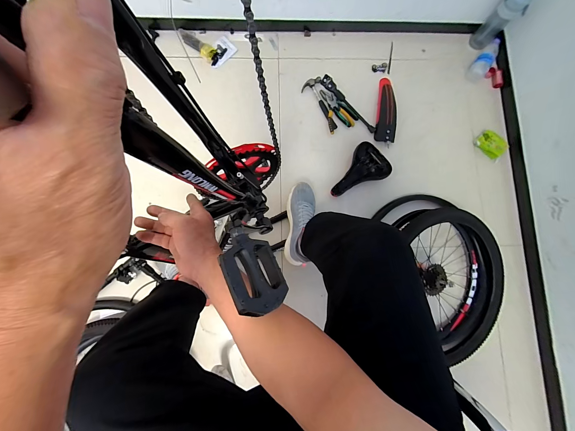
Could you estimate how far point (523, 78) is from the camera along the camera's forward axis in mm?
851

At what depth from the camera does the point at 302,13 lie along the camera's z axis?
91.7cm

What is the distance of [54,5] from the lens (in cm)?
7.4

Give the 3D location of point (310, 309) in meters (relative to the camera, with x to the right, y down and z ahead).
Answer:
(0.078, 0.316, 0.823)

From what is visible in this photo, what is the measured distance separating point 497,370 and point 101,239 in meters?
1.21

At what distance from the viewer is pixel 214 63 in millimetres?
980

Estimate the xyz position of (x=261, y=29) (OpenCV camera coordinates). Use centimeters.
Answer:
(-10.5, -76.1, 100.7)

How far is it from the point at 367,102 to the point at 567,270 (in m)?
0.89

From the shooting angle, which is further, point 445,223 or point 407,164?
point 407,164

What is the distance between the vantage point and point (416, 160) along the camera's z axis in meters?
1.06

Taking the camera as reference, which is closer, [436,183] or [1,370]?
[1,370]

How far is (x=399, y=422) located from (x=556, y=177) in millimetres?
952

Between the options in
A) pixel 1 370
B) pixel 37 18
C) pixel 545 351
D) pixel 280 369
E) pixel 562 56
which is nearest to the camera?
pixel 37 18

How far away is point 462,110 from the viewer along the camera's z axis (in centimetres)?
94.0

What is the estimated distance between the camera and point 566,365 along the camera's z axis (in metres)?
0.92

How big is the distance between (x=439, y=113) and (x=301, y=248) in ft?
2.50

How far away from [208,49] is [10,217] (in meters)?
1.12

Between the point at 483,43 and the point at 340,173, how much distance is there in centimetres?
76.4

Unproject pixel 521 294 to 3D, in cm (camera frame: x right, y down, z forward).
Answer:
(84.7, 28.5, 89.1)

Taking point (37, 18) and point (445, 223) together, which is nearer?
point (37, 18)

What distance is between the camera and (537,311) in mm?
864

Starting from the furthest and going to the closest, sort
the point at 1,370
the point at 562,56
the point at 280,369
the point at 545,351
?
the point at 545,351
the point at 562,56
the point at 280,369
the point at 1,370

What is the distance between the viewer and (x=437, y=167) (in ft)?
3.36
